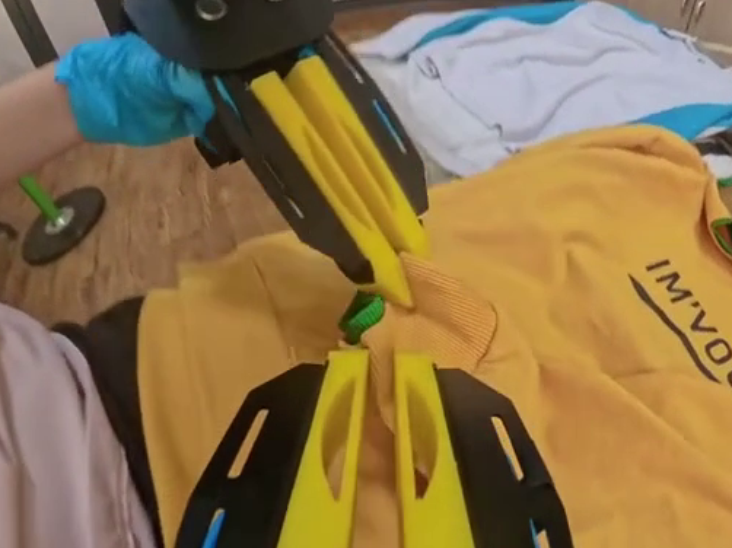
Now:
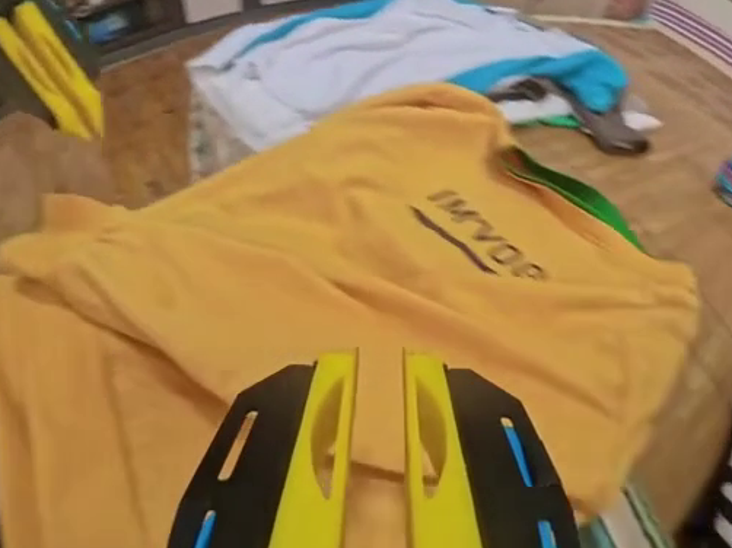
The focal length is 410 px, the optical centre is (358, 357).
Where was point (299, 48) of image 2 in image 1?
[480, 50]
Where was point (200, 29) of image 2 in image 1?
[344, 8]
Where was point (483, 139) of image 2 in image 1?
[696, 202]
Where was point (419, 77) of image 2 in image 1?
[626, 112]
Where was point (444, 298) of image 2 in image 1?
[669, 406]
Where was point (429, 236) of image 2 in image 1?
[650, 319]
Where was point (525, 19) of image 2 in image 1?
[700, 48]
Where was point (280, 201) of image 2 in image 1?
[492, 247]
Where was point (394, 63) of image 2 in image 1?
[590, 86]
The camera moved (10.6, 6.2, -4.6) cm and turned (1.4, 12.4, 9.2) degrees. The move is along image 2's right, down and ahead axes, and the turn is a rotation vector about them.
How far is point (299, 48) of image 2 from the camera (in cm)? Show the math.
In image 1: (480, 50)
Lens distortion: too large to triangulate
Depth by eye ≈ 62.4 cm
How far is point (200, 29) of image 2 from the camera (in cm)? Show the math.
In image 1: (344, 8)
Lens distortion: too large to triangulate
Depth by eye ≈ 229.0 cm
